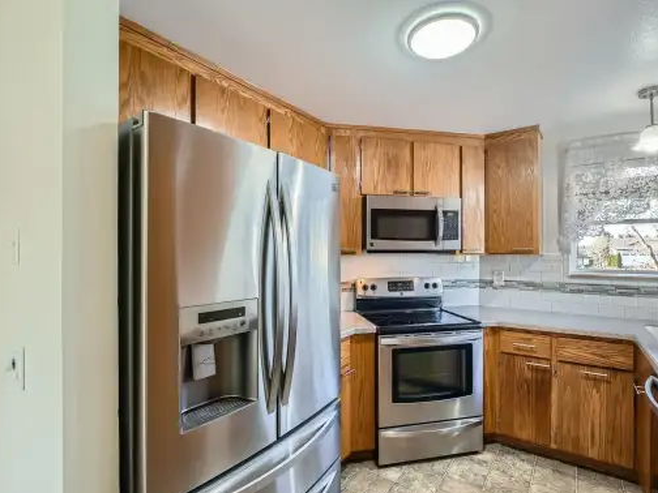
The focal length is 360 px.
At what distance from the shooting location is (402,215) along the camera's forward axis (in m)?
2.58

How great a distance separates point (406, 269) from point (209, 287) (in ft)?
6.83

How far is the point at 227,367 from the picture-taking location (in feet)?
3.97

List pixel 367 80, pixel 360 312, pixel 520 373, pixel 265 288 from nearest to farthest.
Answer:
pixel 265 288 < pixel 367 80 < pixel 520 373 < pixel 360 312

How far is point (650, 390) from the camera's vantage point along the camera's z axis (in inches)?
58.2

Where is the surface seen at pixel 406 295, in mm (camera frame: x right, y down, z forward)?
(613, 386, 2767)

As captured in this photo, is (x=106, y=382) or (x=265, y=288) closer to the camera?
(x=106, y=382)

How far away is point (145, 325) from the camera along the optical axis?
0.93 metres

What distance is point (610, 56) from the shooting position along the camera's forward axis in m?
1.60

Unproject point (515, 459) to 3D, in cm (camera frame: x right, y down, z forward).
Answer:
(121, 138, 222)

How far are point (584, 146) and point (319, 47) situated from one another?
2142mm

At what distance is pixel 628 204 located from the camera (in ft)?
7.91

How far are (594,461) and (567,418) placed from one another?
27cm

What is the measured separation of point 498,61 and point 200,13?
50.9 inches

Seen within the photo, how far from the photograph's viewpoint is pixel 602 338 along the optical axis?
6.63 ft

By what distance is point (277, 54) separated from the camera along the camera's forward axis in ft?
5.41

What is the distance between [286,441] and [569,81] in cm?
220

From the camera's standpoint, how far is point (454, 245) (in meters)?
2.62

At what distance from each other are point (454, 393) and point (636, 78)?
80.4 inches

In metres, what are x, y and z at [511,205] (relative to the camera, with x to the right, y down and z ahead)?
(1.37, -0.30, 2.63)

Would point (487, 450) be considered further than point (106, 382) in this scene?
Yes

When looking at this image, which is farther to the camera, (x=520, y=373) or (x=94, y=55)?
(x=520, y=373)

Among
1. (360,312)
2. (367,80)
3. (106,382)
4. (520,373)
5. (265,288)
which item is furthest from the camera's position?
(360,312)
